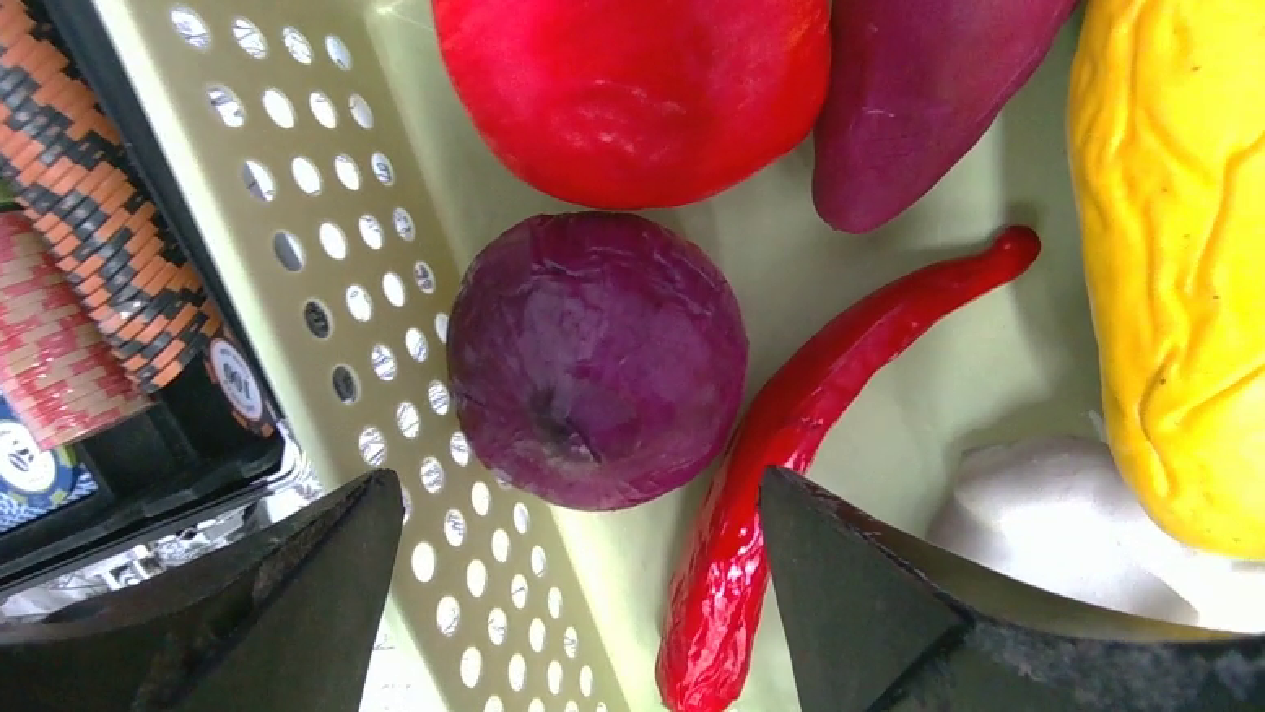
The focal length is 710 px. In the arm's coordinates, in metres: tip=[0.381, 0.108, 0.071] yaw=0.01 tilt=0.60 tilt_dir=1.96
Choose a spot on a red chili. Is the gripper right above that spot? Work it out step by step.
Red chili: at (807, 394)
Spot straight below the gripper: (588, 468)
Offset right in the image: about 0.047 m
Offset up in the image: about 0.011 m
Image right, in the arm's axes = (cos(yaw), sin(yaw)) = (cos(0.01), sin(0.01)) = (1.000, 0.010)
Image up, in the arm's axes = (-sin(yaw), cos(yaw)) = (-0.010, 1.000)
Move = offset right * image right + offset up * image up = 0.047 * (1.000, 0.010) + 0.011 * (-0.010, 1.000) = (0.047, 0.011) m
New position = tip + move = (0.381, 0.108) + (0.047, 0.011) = (0.428, 0.119) m
Length of the move = sqrt(0.047^2 + 0.011^2) = 0.048 m
Lined up (within 0.02 m)? 0.048 >= 0.02, so no
